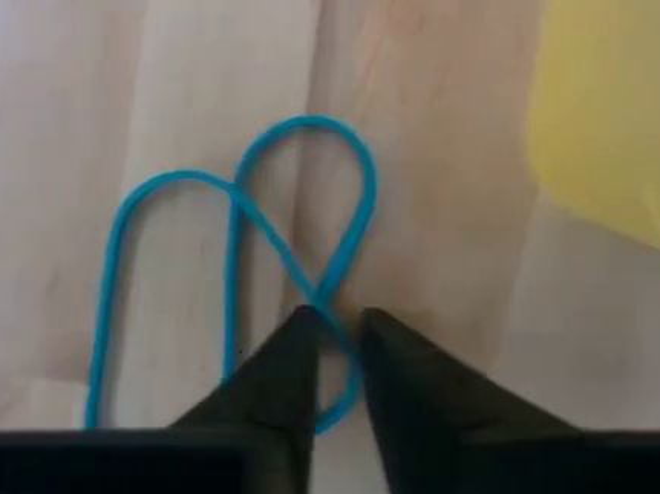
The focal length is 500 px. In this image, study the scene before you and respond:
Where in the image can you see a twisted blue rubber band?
(231, 286)

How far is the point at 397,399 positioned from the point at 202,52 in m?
0.067

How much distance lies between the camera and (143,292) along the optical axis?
0.091m

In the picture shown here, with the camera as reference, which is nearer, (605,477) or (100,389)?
(605,477)

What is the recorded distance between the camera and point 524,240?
0.091m

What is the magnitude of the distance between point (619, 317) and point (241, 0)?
87 millimetres

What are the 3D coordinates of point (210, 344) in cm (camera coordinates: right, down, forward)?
(-2.3, 1.8, 9.2)

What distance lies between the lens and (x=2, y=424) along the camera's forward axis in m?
0.093

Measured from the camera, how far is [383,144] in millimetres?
90

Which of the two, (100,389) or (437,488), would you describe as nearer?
(437,488)

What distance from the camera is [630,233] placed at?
9.0 cm

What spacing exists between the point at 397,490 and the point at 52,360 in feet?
0.218

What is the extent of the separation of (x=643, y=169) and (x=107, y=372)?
0.106 m

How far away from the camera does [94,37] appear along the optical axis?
0.083 m

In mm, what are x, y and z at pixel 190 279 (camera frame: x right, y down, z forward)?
(-26, 6, 91)

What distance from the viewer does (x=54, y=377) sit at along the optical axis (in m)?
0.091

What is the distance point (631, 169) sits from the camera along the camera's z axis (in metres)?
0.093

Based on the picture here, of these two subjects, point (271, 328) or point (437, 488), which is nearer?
point (437, 488)
